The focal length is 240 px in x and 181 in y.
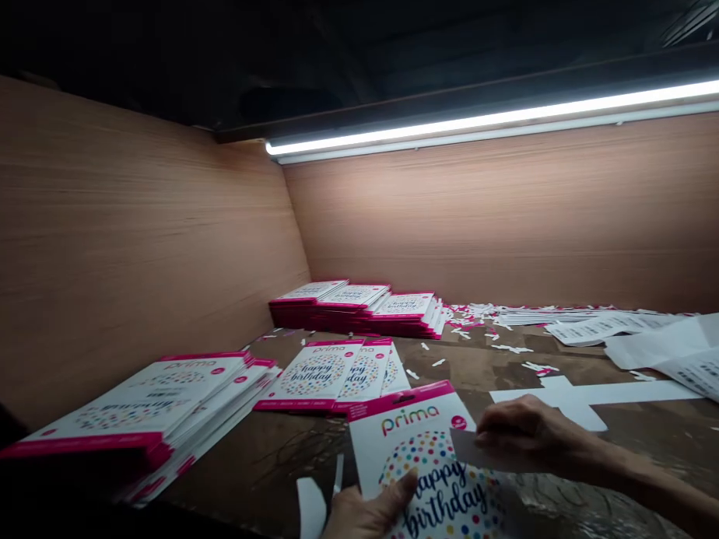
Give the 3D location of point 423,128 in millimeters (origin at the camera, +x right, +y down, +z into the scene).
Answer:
(132, -386, 484)

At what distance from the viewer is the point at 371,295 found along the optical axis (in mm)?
657

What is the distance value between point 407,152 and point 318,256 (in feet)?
1.550

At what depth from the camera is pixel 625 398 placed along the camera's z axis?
308 mm

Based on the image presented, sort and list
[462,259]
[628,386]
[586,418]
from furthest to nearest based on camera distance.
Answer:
[462,259]
[628,386]
[586,418]

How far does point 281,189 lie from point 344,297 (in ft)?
1.404

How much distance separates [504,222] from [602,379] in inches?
18.31

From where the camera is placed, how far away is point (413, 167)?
58.0 cm

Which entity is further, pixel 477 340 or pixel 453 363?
pixel 477 340

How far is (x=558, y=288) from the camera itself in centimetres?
59.4

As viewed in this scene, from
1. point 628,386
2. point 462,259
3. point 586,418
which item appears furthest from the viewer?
point 462,259

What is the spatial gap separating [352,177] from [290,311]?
1.621 ft

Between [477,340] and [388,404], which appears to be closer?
[388,404]

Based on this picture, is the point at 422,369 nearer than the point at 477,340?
Yes

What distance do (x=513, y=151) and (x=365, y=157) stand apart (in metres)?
0.348

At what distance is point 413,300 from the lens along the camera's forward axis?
65.9 cm

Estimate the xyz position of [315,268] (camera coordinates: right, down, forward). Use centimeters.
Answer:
(-14.1, -0.4, 85.7)

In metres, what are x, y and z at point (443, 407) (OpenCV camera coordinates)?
(0.104, 0.227, 0.292)

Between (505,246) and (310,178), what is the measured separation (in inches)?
22.84

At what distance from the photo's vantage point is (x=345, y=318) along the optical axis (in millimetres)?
622

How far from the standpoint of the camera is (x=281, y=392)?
454 millimetres

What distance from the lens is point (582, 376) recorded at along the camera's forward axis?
36.7cm

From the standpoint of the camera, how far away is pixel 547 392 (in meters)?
0.346
